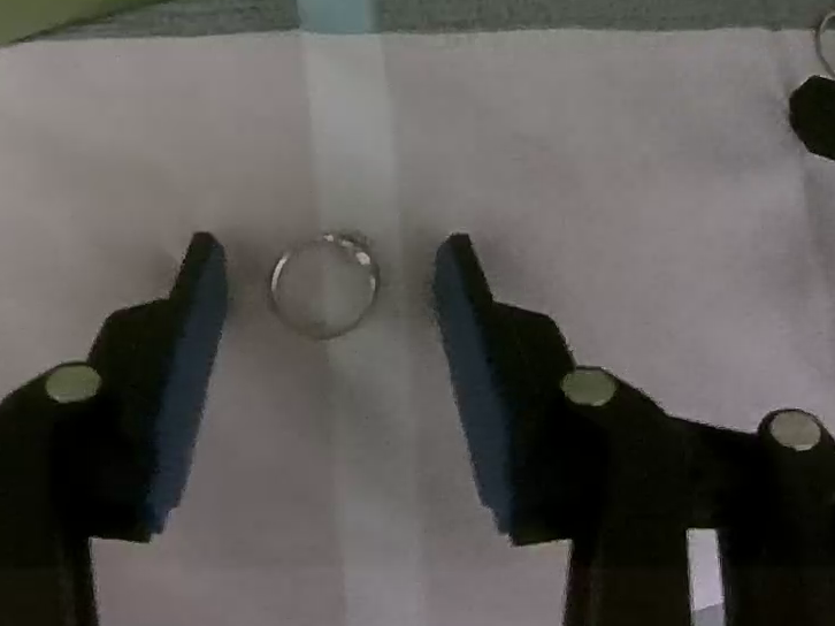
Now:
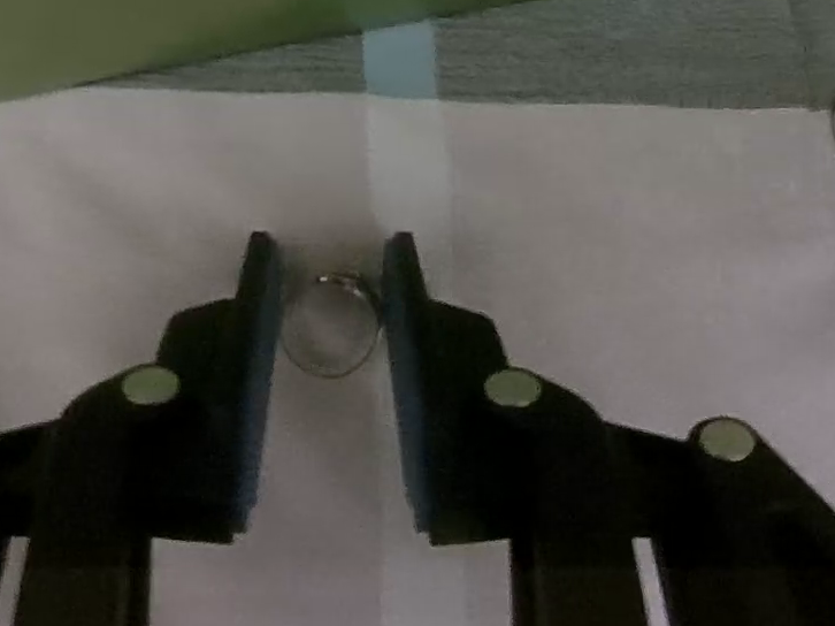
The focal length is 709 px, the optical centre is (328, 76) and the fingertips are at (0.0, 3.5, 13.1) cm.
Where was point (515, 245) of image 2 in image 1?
[464, 182]
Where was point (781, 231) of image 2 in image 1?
[743, 158]
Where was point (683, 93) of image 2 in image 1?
[630, 18]
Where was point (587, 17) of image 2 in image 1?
out of view
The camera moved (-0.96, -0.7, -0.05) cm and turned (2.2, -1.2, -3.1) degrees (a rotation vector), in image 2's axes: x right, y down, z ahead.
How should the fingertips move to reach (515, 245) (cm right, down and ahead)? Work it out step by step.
Same point in image 1: (464, 182)
Lens distortion: too large to triangulate
Estimated depth ≈ 13.0 cm
Right of the camera ≈ 3.6 cm
Down from the camera ≈ 3.2 cm
Offset = (right, down, depth) − fingertips = (3.6, 3.2, 13.0) − (0.0, 3.5, 13.1) = (3.6, -0.3, -0.1) cm
Would closing now pinch that exact spot? maybe
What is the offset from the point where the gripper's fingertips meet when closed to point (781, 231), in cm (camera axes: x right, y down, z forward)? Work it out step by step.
Same point in image 1: (743, 158)
Lens distortion: too large to triangulate
Estimated depth ≈ 13.4 cm
Right of the camera ≈ 10.3 cm
Down from the camera ≈ 3.5 cm
Offset = (right, down, depth) − fingertips = (10.3, 3.5, 13.4) − (0.0, 3.5, 13.1) = (10.3, 0.0, 0.3) cm
Would closing now pinch that exact spot? no
